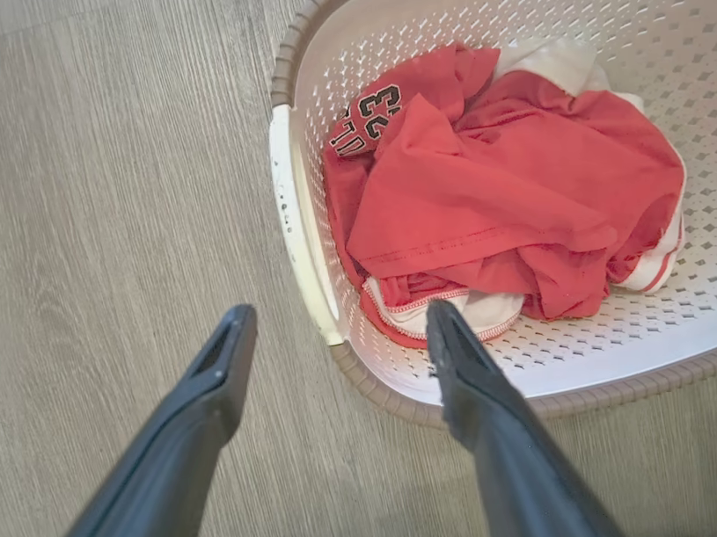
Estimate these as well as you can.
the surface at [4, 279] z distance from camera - 14 in
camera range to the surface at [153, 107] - 14 in
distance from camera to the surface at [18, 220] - 14 in
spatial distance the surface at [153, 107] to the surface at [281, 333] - 9 in
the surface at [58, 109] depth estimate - 14 in
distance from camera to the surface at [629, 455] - 15 in
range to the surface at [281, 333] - 14 in
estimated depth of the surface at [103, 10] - 14 in
